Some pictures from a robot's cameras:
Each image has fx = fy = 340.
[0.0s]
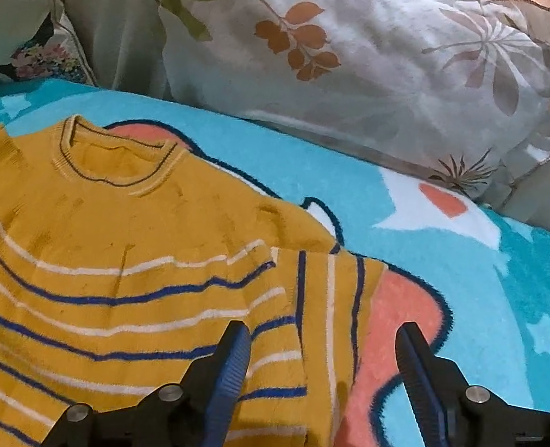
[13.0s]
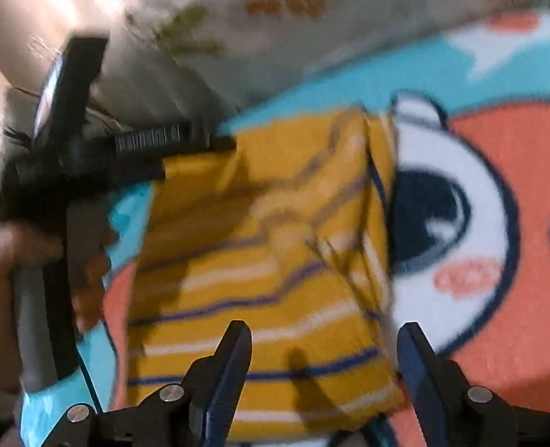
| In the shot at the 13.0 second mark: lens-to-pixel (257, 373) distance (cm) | 15.3 |
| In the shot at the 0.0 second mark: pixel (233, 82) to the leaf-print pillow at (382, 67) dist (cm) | 15.2 |
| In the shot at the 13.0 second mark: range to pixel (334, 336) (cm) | 13.5 |
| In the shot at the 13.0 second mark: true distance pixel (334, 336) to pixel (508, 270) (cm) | 9.8 |
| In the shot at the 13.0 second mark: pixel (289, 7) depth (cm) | 27.4 |
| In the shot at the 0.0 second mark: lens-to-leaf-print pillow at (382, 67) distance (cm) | 26.7 |
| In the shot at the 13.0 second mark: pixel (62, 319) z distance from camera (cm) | 16.1 |
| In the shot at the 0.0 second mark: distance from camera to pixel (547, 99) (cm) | 23.7 |
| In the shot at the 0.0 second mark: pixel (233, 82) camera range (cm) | 32.9 |
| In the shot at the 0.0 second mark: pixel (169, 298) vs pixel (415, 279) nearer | pixel (169, 298) |
